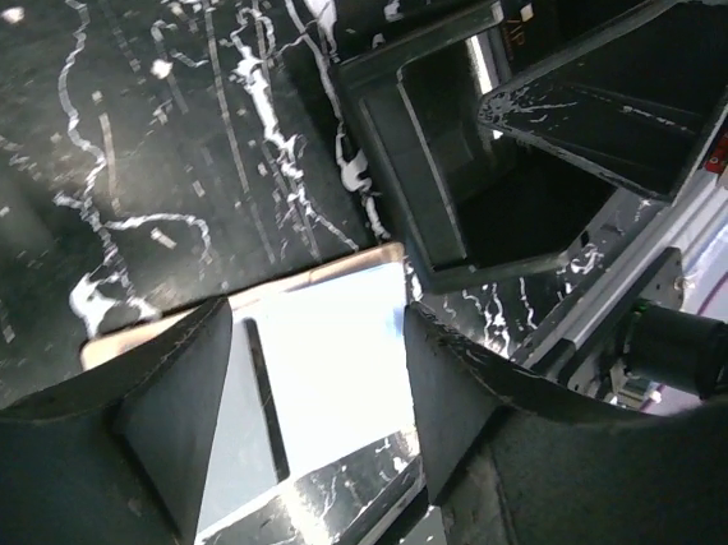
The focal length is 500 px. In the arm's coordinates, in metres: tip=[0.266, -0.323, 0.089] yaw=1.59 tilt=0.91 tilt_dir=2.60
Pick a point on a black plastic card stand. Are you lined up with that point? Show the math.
Black plastic card stand: pixel (627, 102)
Going straight down, the gripper lands at: (213, 272)
Offset right in the picture ≈ 0.101 m
Offset up in the picture ≈ 0.067 m
Picture right, in the arm's axes = (cos(yaw), sin(yaw)) = (cos(1.59), sin(1.59)) = (-0.019, 1.000)
Picture up, in the arm's axes = (-sin(yaw), cos(yaw)) = (-1.000, -0.019)
Move = offset right * picture right + offset up * picture up = 0.101 * (-0.019, 1.000) + 0.067 * (-1.000, -0.019) = (-0.069, 0.100) m
New position = tip + move = (0.266, -0.323) + (-0.069, 0.100) = (0.197, -0.223) m
Length of the move = sqrt((-0.069)^2 + 0.100^2) = 0.121 m
Lined up (within 0.02 m)? 0.121 >= 0.02, so no
